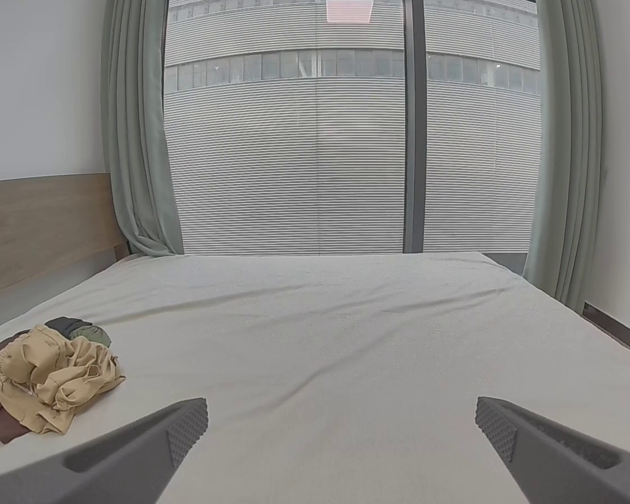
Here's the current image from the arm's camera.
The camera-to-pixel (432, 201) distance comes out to one hundred forty-one centimetres.
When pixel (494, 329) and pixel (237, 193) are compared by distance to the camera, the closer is pixel (494, 329).
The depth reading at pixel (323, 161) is one hundred fifty-one centimetres.
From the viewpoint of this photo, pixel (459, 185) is one hundred thirty-nine centimetres away.
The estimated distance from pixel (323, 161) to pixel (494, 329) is one hundred seventeen centimetres.
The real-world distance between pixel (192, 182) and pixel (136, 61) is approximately seventy-four centimetres.
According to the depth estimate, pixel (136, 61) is one hundred twenty-five centimetres from the camera.
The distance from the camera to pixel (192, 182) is one hundred fifty-four centimetres.
